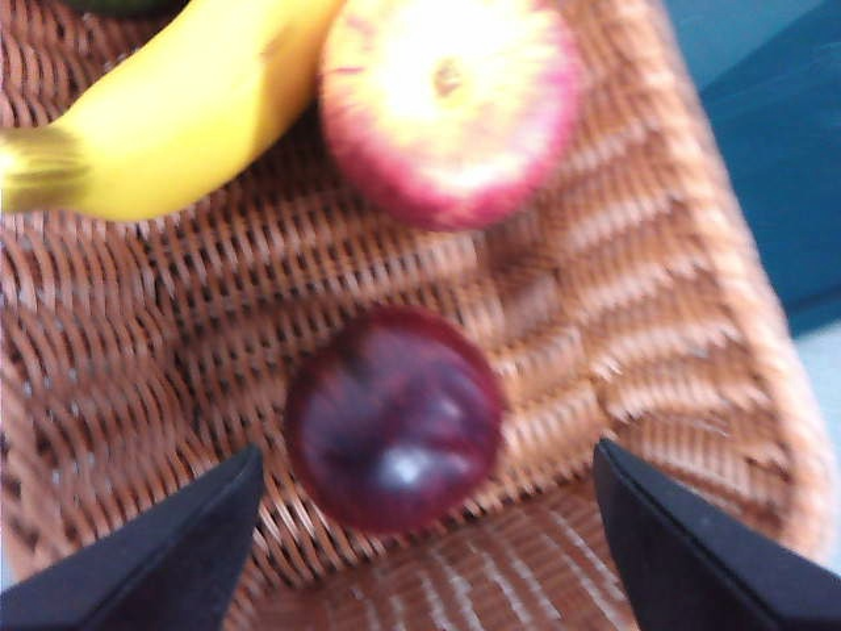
If the arm was aimed at the banana but stopped at the plum, on which side of its target did it miss, right or left? Answer in JSON. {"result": "right"}
Tearing strips off a print of this image starting at its bottom, which of the plum or the apple is torn away first? Answer in JSON. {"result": "the plum"}
From the camera's view, which side of the banana should I push, right or left, to slide it toward the plum? Answer in JSON. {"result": "left"}
